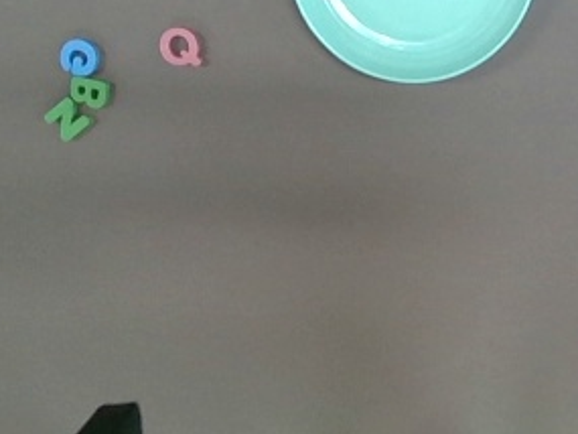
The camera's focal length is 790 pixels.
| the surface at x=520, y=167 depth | 0.653 m |
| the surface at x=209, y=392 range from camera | 0.787 m |
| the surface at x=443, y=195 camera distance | 0.676 m |
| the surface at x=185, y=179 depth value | 0.720 m |
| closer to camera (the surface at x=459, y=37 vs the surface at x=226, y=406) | the surface at x=459, y=37 |
